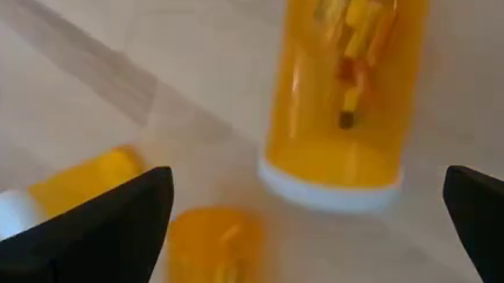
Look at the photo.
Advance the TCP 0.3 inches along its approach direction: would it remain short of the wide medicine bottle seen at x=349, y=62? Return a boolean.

true

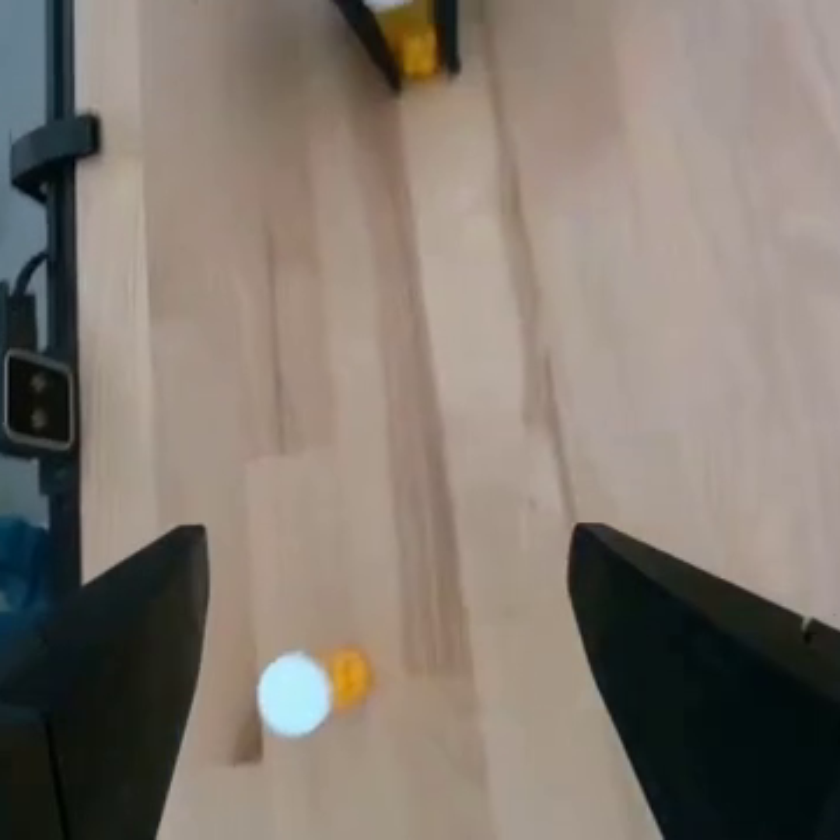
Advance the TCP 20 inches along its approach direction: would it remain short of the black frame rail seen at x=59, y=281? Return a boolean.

false

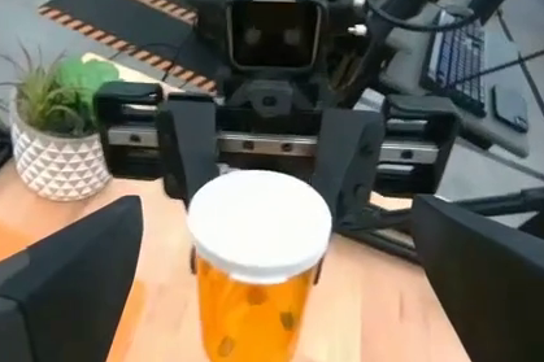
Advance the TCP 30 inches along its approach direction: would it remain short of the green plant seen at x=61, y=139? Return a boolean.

false

